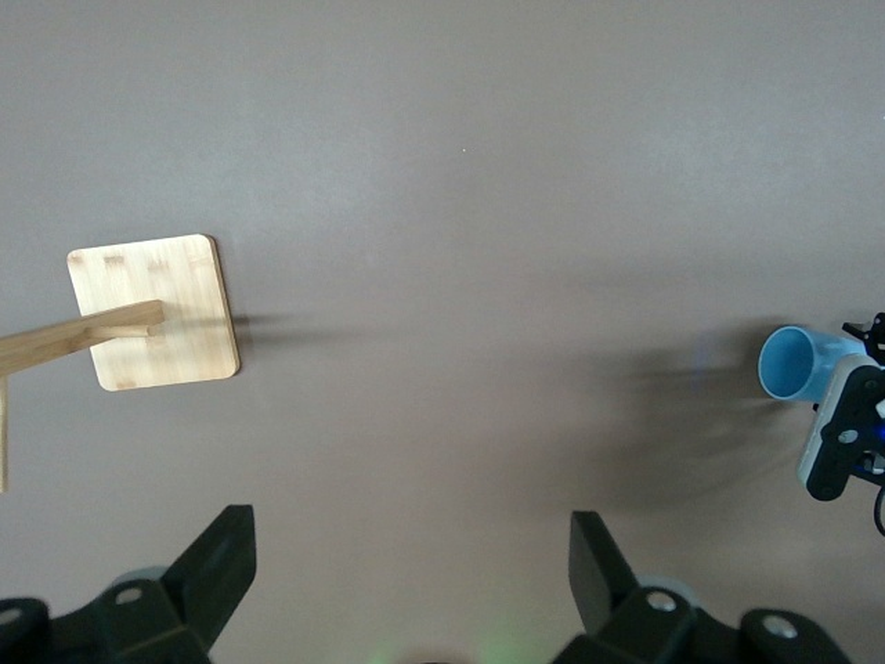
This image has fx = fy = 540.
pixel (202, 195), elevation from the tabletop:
0 cm
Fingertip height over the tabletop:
44 cm
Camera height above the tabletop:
59 cm
